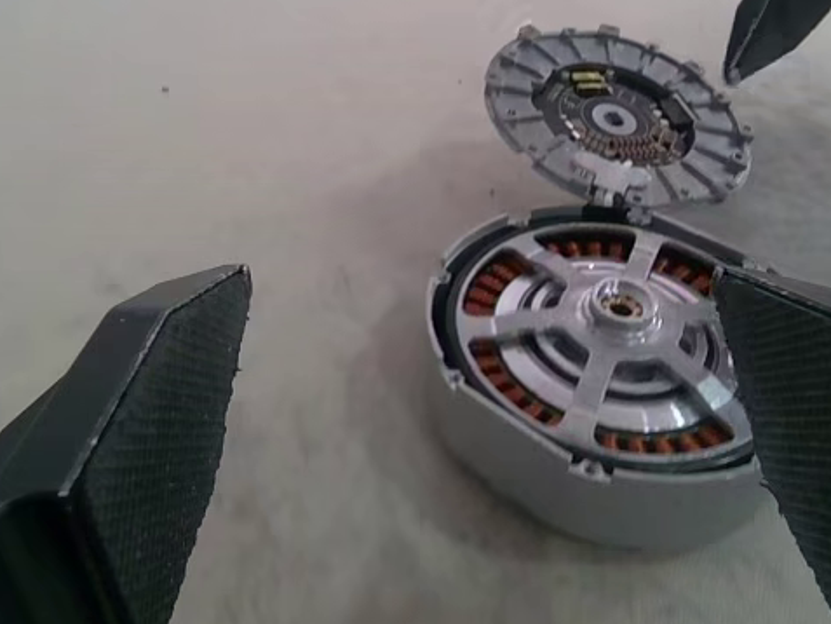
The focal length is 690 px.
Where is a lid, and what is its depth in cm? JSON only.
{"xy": [622, 122], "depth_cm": 19.3}
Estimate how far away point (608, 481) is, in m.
0.113
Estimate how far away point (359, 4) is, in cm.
38.2
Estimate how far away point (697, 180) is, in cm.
17.8
